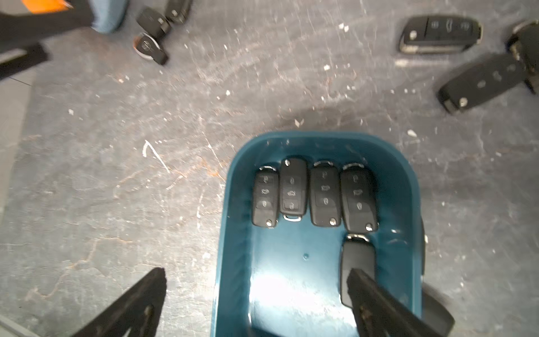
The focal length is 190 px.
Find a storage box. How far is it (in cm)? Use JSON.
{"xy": [230, 204], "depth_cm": 19.5}
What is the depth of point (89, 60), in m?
0.37
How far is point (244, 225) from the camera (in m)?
0.23
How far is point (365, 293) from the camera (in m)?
0.08
